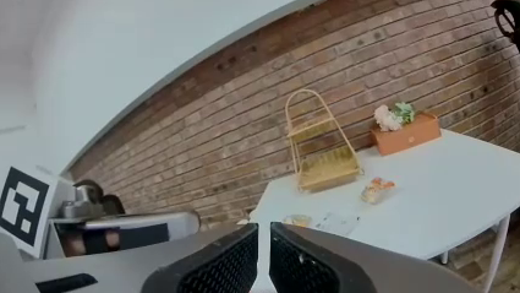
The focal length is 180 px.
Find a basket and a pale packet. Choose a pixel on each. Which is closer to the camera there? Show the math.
Basket: pixel (322, 144), depth ≈ 81.7 cm
Pale packet: pixel (377, 189), depth ≈ 39.6 cm
Compare the depths: 39.6 < 81.7
Closer: pale packet
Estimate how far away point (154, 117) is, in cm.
104.5
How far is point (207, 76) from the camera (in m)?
0.91
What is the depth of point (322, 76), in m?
0.77
